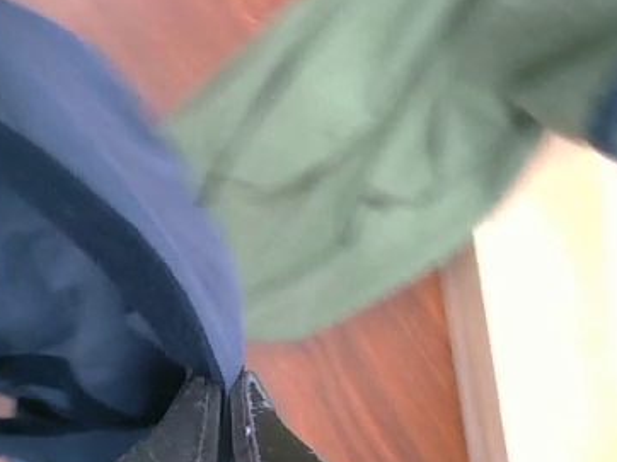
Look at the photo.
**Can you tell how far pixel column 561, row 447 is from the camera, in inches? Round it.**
21in.

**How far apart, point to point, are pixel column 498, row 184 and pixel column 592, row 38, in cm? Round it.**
12cm

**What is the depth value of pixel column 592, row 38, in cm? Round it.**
Estimated at 33cm.

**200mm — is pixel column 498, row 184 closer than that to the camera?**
No.

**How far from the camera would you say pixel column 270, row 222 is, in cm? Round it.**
Maybe 42cm.

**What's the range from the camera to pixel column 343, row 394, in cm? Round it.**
Roughly 47cm.

